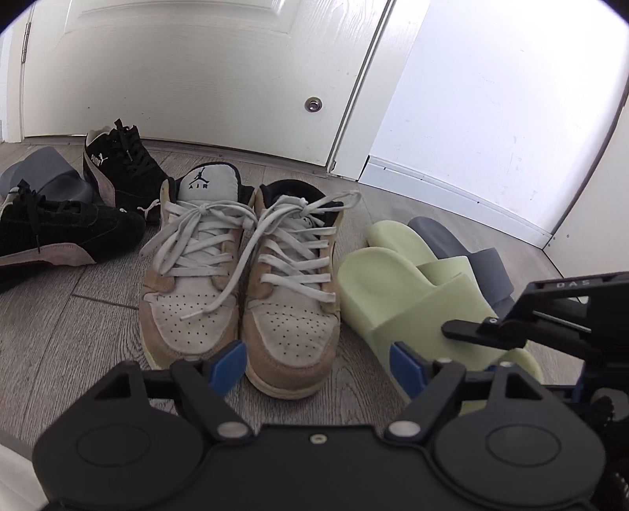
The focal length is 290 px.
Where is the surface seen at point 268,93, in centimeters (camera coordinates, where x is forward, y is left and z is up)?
(46.5, 10.3, 35.1)

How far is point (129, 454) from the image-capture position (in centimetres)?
4.4

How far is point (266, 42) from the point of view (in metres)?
0.391

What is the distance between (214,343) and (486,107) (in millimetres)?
686

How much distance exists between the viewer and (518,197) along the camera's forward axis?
0.645m

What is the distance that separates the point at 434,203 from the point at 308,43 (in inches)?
18.06

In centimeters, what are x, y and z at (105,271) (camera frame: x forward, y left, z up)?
(26.5, 24.6, 1.0)

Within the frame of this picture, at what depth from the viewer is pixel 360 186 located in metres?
0.604

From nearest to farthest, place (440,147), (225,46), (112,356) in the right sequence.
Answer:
(112,356) → (225,46) → (440,147)

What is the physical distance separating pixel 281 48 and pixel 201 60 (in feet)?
0.491

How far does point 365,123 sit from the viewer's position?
53.1 centimetres

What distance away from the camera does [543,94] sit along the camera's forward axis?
17.05 inches

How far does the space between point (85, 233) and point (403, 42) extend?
1.935 ft

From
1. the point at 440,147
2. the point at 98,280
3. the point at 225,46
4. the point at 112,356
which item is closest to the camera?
the point at 112,356

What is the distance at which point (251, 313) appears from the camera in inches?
9.38

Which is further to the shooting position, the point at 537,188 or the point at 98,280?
the point at 537,188

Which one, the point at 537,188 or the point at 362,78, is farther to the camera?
the point at 537,188

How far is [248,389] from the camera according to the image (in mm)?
229

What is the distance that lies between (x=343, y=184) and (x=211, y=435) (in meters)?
0.579

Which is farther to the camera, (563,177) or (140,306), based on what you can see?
(563,177)

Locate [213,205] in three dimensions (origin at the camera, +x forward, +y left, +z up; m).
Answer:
(0.248, 0.100, 0.068)

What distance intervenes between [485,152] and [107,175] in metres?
0.751

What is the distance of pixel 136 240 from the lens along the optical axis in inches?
11.46
